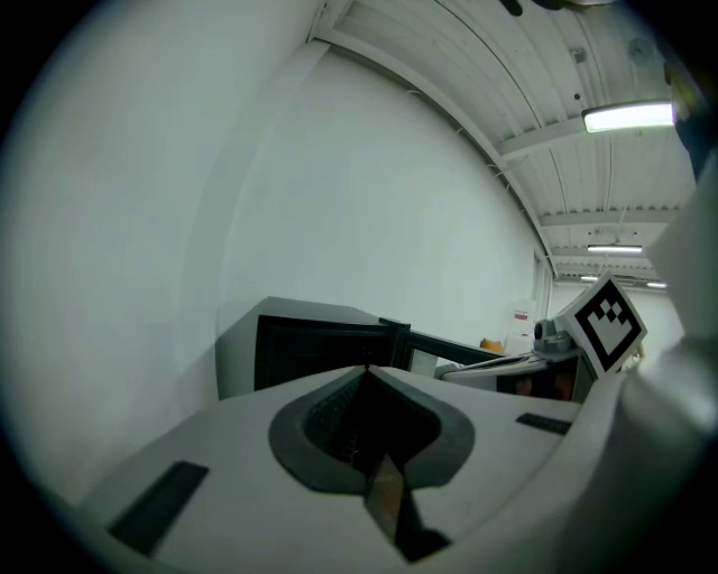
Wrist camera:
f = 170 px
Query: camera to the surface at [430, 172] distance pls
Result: 97.5 cm.
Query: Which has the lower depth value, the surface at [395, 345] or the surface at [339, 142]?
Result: The surface at [395, 345].
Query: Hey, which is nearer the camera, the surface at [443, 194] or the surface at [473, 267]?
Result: The surface at [443, 194].
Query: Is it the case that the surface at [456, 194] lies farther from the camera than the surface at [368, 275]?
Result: Yes.
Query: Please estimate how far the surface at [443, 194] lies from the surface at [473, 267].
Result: 64.2 cm.
